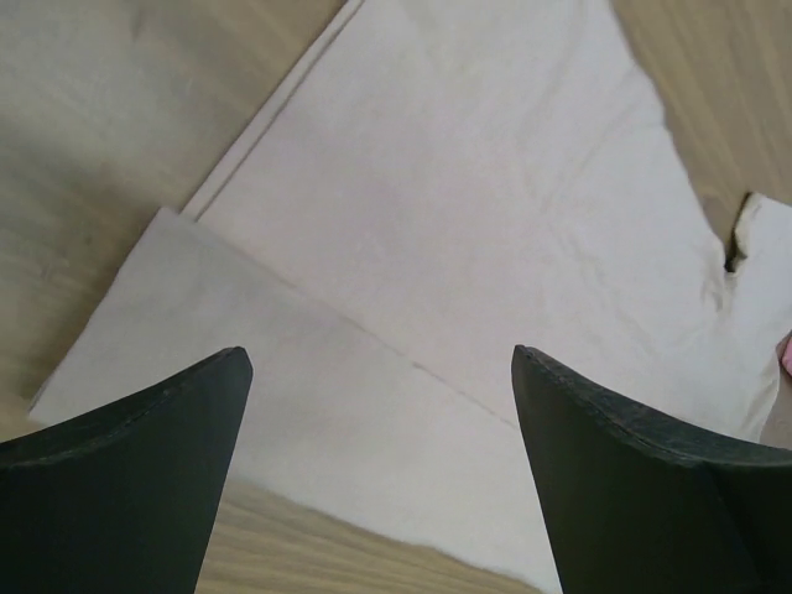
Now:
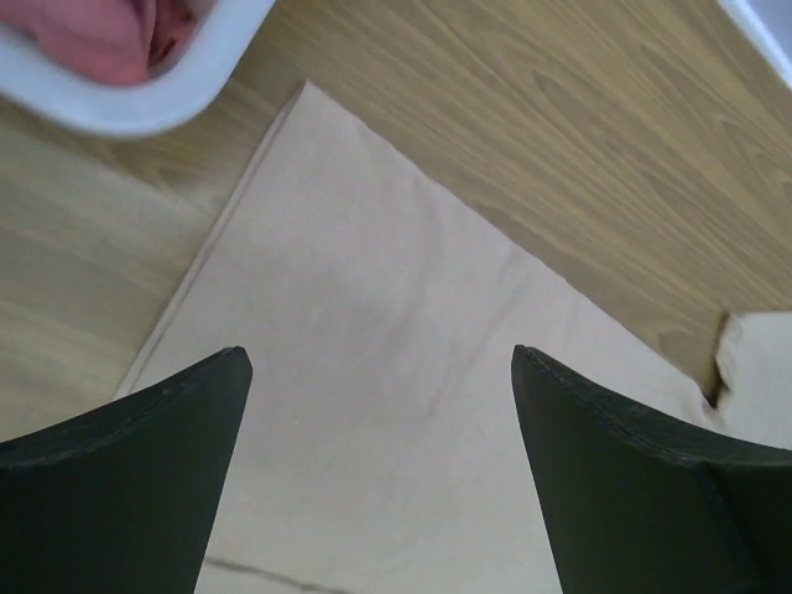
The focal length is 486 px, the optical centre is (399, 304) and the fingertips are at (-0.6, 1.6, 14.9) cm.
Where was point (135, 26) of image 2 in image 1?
out of view
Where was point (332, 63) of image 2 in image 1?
out of view
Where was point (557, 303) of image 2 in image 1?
[649, 136]
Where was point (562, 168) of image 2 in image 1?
out of view
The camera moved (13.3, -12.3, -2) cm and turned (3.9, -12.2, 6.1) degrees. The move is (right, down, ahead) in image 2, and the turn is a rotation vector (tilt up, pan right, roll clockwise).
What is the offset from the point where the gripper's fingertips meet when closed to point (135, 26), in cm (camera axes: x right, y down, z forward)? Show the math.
In image 1: out of view, so can't triangulate
Depth by eye ≈ 15.6 cm
Right of the camera = (x - centre x) · depth / focal length = (135 - 399) · 15.6 / 486 = -8.5 cm
Down from the camera = (y - centre y) · depth / focal length = (26 - 304) · 15.6 / 486 = -8.9 cm
From the fingertips = (right, down, depth) - fingertips = (-8.5, -8.9, 15.6) - (-0.6, 1.6, 14.9) = (-7.9, -10.5, 0.7) cm
Between the fingers? no
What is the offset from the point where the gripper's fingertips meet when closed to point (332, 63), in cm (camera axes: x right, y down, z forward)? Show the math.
In image 1: out of view, so can't triangulate
Depth by eye ≈ 26.8 cm
Right of the camera = (x - centre x) · depth / focal length = (332 - 399) · 26.8 / 486 = -3.7 cm
Down from the camera = (y - centre y) · depth / focal length = (63 - 304) · 26.8 / 486 = -13.3 cm
From the fingertips = (right, down, depth) - fingertips = (-3.7, -13.3, 26.8) - (-0.6, 1.6, 14.9) = (-3.1, -14.9, 11.9) cm
Between the fingers? no
